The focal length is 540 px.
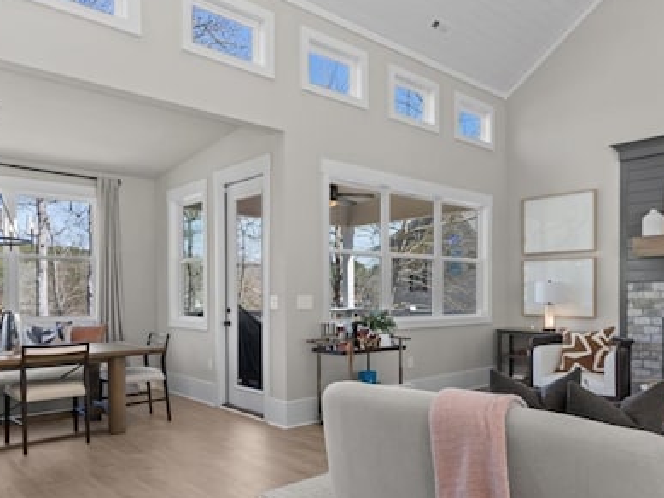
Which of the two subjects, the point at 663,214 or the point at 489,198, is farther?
the point at 489,198

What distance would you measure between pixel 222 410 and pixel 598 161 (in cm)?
504

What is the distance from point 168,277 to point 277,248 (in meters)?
2.48

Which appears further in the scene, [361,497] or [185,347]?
[185,347]

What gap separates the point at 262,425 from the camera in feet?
16.3

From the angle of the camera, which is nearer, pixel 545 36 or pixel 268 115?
pixel 268 115

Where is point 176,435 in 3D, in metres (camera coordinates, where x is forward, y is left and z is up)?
(4.71, 1.30, -1.60)

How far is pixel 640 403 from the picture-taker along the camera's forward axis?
1.98 metres

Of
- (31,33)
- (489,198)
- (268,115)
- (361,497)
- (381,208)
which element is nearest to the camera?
(361,497)

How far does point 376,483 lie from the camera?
2584 millimetres

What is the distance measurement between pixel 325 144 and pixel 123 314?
351 centimetres

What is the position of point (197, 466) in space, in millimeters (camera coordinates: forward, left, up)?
(3865, 933, -1532)

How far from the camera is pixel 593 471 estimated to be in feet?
5.90

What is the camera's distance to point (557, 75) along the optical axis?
6.60 metres

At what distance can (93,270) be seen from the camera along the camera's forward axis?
691 centimetres

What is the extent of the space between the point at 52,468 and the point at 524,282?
5.37 metres

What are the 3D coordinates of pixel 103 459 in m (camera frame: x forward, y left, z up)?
(4.10, 1.66, -1.55)

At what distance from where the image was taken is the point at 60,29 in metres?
3.80

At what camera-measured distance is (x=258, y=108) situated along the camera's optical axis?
480 centimetres

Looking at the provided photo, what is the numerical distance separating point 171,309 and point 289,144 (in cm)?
296

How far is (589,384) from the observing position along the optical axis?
458 centimetres

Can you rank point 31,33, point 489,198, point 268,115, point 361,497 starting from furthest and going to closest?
point 489,198, point 268,115, point 31,33, point 361,497

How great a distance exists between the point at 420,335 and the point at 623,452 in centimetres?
428
